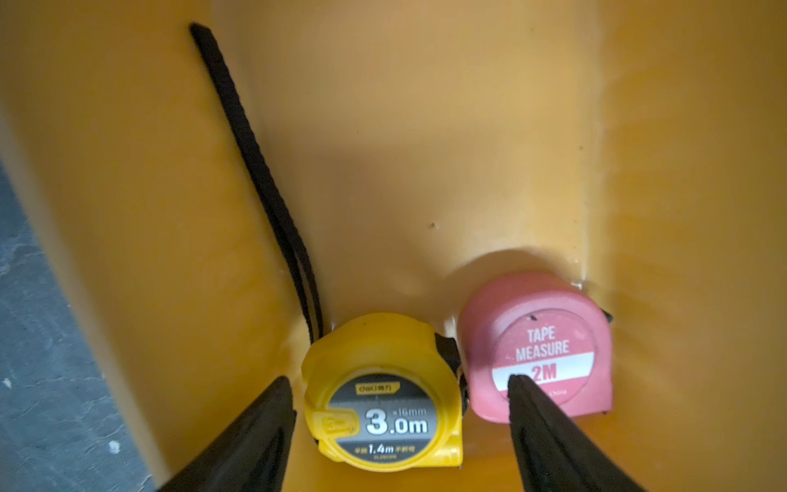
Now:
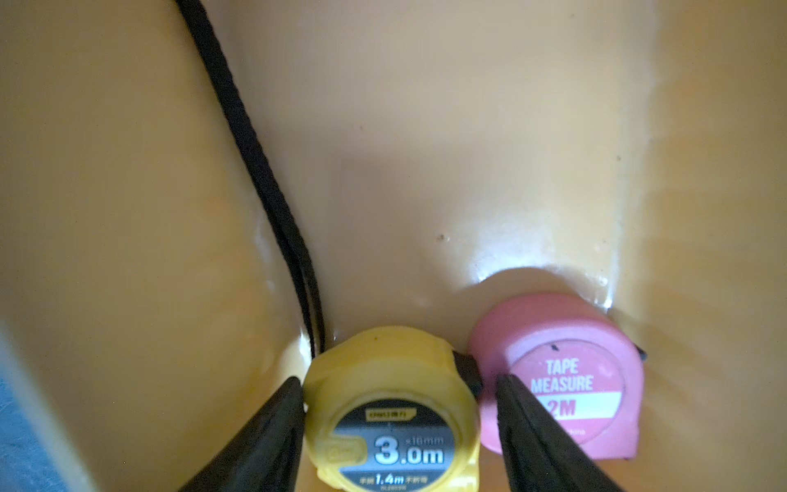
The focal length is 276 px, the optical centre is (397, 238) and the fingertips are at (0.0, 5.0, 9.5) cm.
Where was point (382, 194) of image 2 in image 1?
[376, 190]
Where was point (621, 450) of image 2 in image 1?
[599, 405]
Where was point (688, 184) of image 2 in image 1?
[639, 166]
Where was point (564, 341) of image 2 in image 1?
[541, 311]
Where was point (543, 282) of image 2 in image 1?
[523, 262]
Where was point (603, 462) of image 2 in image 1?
[585, 418]
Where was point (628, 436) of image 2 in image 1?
[603, 390]
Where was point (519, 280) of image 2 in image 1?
[501, 261]
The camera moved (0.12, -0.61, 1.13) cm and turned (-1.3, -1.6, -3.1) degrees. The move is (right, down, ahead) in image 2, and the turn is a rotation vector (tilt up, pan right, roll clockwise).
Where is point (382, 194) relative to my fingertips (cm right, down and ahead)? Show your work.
Match in image 1: (376, 190)
Lens distortion: small
Corrected for the turn = (376, 190) rotated by (1.3, 1.6, 3.1) degrees = (386, 183)
Disparity in y = 183 - 194 = -11 px
Pixels from centre = 183 - 238 = -55 px
Depth = (focal length * move down - pixels from centre * move ahead) / disparity = (276 * (-0.61) - (-55) * 1.13) / (-11) = (-168.36 - (-62.15)) / (-11) = -106.21 / (-11) = 9.7 cm
Right of the camera = (x - centre x) * depth / focal length = (382 - 397) * 9.7 / 276 = -0.5 cm
Down from the camera = (y - centre y) * depth / focal length = (194 - 238) * 9.7 / 276 = -1.5 cm
From the fingertips = (right, down, depth) - fingertips = (-0.5, -1.5, 9.7) - (0.0, 5.0, 9.5) = (-0.5, -6.5, 0.2) cm
Between the fingers? no
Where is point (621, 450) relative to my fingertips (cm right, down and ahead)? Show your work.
Match in image 1: (599, 405)
Lens distortion: small
Corrected for the turn = (599, 405) rotated by (1.3, 1.6, 3.1) degrees = (599, 411)
Disparity in y = 411 - 450 = -39 px
Pixels from centre = 411 - 238 = 173 px
Depth = (focal length * move down - pixels from centre * move ahead) / disparity = (276 * (-0.61) - 173 * 1.13) / (-39) = (-168.36 - 195.49) / (-39) = -363.85 / (-39) = 9.3 cm
Right of the camera ~ 7.6 cm
Down from the camera ~ 6.7 cm
From the fingertips = (right, down, depth) - fingertips = (7.6, 6.7, 9.3) - (0.0, 5.0, 9.5) = (7.6, 1.7, -0.2) cm
Between the fingers? no
